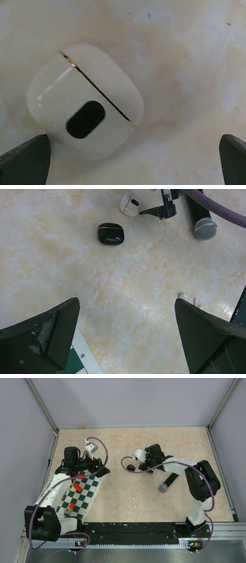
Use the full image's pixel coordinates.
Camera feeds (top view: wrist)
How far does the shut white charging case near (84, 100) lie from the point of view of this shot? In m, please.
0.136 m
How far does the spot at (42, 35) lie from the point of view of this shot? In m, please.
0.142 m
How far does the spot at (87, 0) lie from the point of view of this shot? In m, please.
0.146 m
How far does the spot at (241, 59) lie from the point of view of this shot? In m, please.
0.191 m
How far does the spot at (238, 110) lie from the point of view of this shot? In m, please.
0.200 m
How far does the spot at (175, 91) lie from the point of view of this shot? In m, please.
0.177 m
